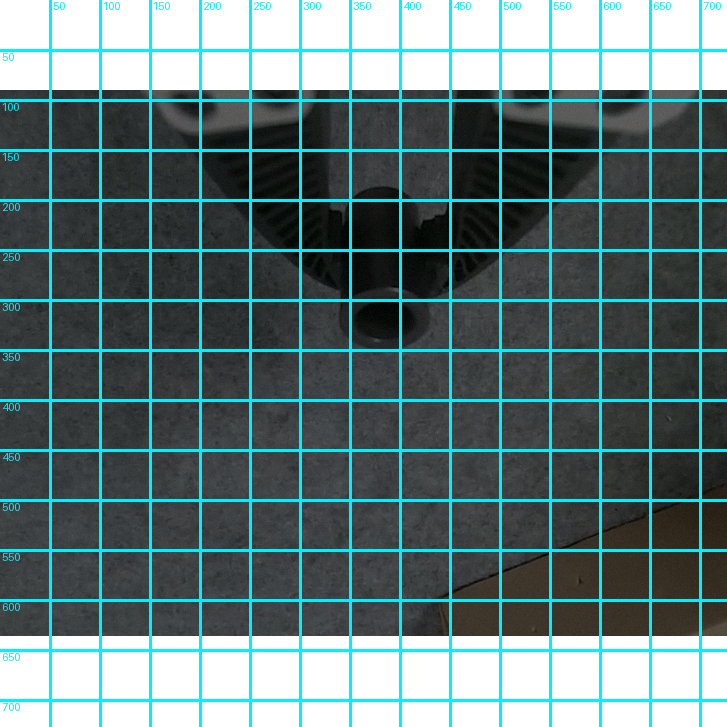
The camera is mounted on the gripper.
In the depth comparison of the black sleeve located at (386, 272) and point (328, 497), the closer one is the black sleeve located at (386, 272).
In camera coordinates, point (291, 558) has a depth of 0.258 m.
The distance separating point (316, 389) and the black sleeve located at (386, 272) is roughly 0.126 m.
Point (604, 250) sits 0.220 m from the camera.
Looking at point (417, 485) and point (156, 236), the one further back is point (417, 485).
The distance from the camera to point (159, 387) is 0.224 m.
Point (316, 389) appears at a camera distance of 0.230 m.
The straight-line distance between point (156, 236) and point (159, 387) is 0.064 m.
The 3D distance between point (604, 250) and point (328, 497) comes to 0.167 m.
